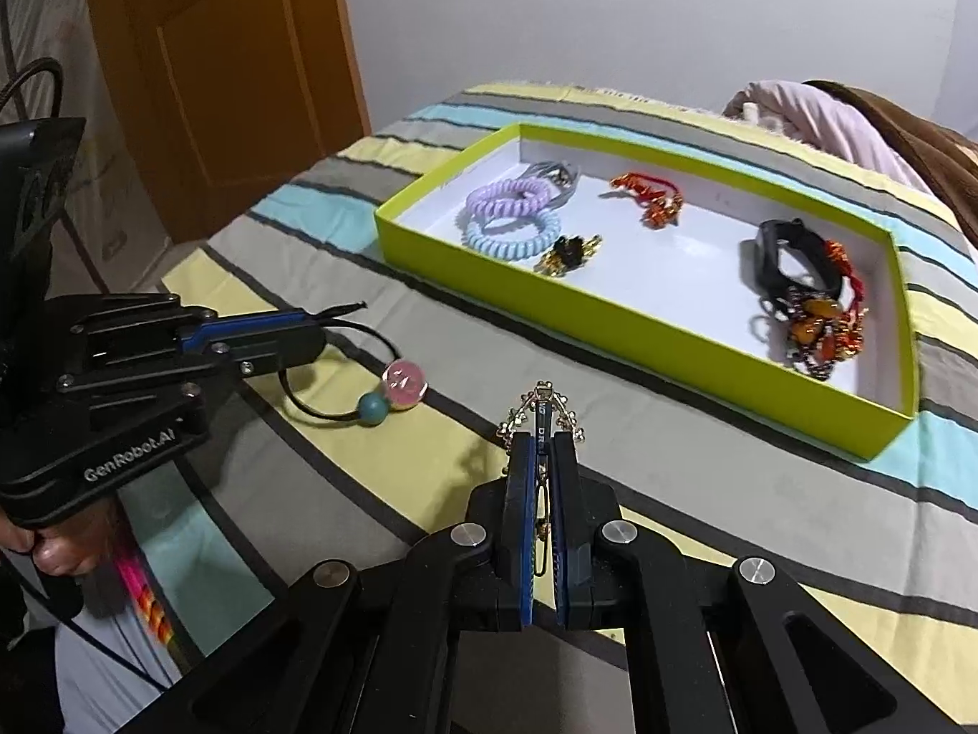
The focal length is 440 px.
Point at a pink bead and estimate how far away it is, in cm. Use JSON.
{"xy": [402, 383], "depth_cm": 17.7}
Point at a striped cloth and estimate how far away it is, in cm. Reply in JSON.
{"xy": [712, 482], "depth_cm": 15.1}
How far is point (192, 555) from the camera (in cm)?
12.6
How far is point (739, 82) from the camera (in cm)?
110.4
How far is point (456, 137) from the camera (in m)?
0.375
